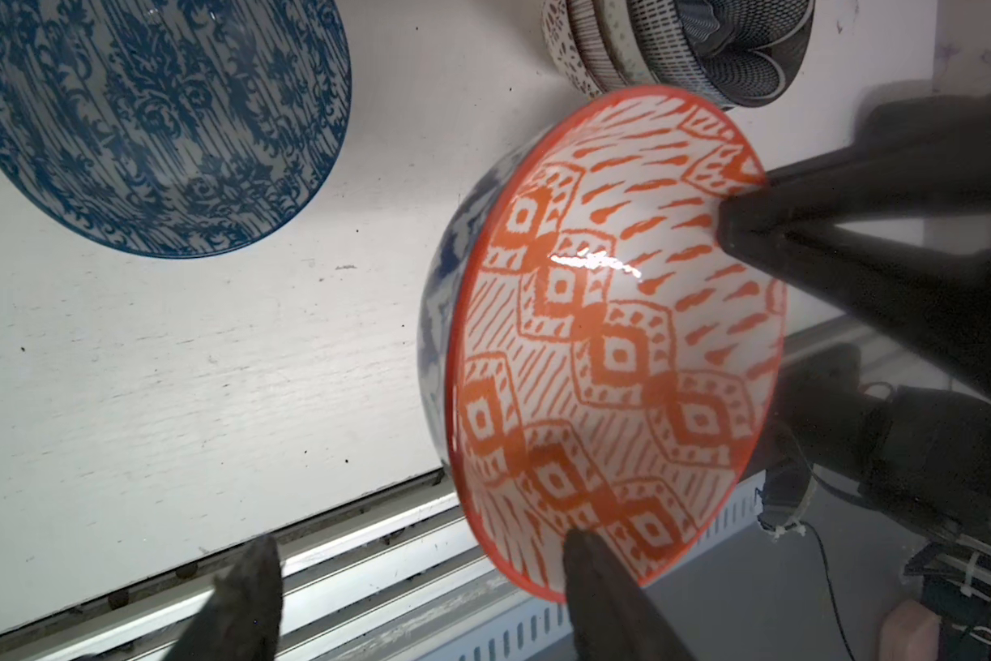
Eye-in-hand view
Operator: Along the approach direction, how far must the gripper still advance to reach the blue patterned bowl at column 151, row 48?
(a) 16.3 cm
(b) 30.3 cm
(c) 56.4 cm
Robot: a
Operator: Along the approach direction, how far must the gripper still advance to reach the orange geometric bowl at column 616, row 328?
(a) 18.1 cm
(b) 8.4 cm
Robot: b
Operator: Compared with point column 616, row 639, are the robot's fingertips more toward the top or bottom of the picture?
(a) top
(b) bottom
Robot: a
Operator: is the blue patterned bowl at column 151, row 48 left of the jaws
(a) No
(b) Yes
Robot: b
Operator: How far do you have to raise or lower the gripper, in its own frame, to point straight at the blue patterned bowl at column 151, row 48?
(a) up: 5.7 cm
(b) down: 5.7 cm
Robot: a
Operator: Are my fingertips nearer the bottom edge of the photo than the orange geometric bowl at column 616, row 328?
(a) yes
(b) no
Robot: a
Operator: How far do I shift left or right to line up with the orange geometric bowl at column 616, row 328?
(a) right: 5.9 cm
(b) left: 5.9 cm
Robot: a
